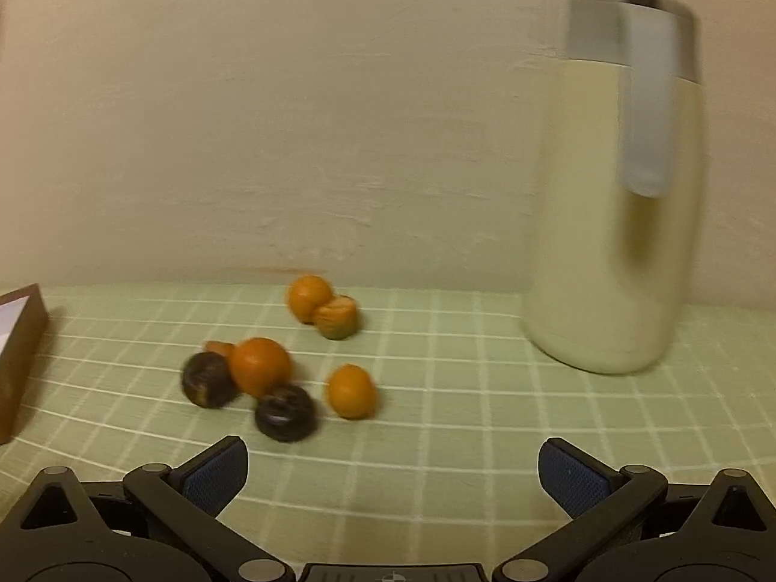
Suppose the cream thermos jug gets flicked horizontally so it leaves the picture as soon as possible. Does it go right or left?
Right.
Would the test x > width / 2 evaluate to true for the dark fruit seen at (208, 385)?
No.
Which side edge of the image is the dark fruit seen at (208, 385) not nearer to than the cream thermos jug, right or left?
Right.
